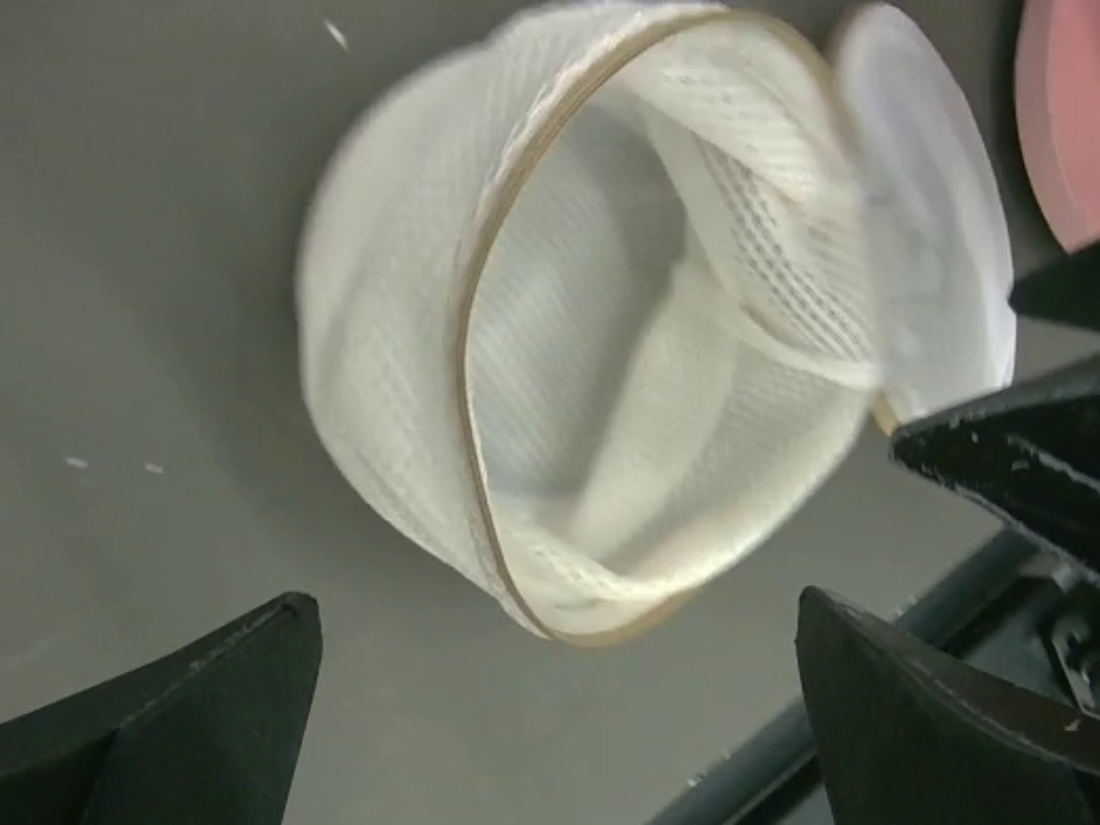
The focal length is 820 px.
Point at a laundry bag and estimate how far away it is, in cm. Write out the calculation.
Position in the image: (590, 351)
Edge pixels: (431, 66), (777, 526)
Size in pixels = sqrt((777 - 431)^2 + (526 - 66)^2) = 576 px
Physical size ≈ 19.0 cm
Distance from the camera = focal length * physical size / size in pixels = 820 * 19.0 / 576 = 27.0 cm
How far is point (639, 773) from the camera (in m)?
0.32
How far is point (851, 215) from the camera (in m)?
0.28
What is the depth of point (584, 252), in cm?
29.5
